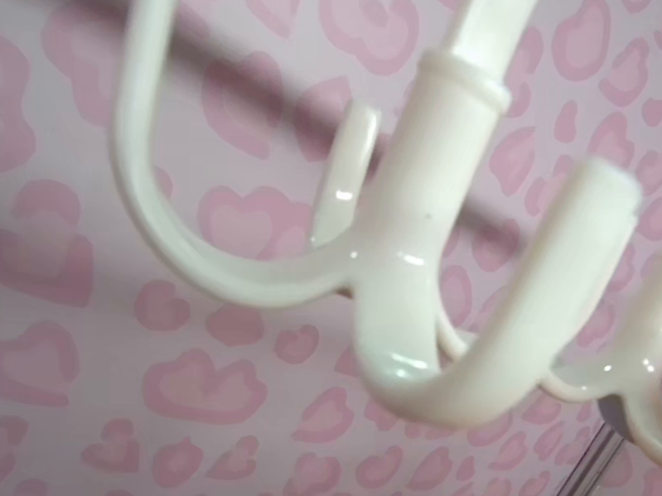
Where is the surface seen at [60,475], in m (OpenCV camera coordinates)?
(-0.205, 0.168, 0.457)

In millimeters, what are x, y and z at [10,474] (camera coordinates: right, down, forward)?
(-230, 159, 440)

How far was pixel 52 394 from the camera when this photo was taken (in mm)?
435

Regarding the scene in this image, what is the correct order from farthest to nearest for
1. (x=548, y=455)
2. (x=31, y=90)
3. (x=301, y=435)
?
1. (x=548, y=455)
2. (x=301, y=435)
3. (x=31, y=90)

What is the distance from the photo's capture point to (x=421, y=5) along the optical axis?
0.446 meters

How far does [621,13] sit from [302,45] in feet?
1.027

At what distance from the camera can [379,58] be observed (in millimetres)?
448

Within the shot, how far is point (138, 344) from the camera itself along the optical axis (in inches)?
17.65

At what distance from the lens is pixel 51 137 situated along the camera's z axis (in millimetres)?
387

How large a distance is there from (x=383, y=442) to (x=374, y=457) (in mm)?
19

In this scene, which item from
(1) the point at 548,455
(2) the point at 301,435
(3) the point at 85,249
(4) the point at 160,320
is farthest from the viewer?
(1) the point at 548,455

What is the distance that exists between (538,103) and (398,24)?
0.527ft

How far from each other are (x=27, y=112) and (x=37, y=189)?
42 mm

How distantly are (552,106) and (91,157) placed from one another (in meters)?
0.385

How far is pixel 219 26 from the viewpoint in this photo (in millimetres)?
402

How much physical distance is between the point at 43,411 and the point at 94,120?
198 mm

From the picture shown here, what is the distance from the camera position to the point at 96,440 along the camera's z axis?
459mm

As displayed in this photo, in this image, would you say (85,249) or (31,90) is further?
(85,249)

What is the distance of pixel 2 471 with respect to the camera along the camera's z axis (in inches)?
17.23

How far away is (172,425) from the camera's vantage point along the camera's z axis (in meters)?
0.480

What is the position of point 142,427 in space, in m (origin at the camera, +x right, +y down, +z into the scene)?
(-0.148, 0.139, 0.471)

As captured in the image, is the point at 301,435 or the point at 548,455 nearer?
the point at 301,435
